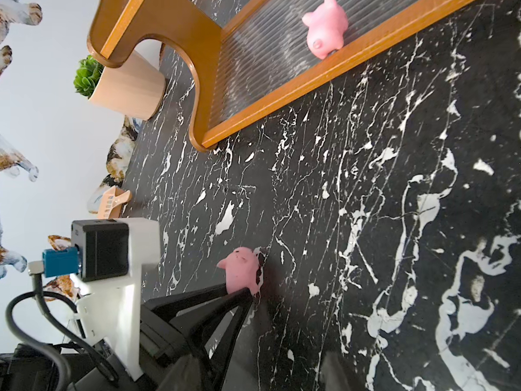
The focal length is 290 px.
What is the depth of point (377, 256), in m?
0.200
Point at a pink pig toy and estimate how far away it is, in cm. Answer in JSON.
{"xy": [327, 22], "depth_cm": 24.1}
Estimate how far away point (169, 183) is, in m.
0.494
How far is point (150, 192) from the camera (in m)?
0.546
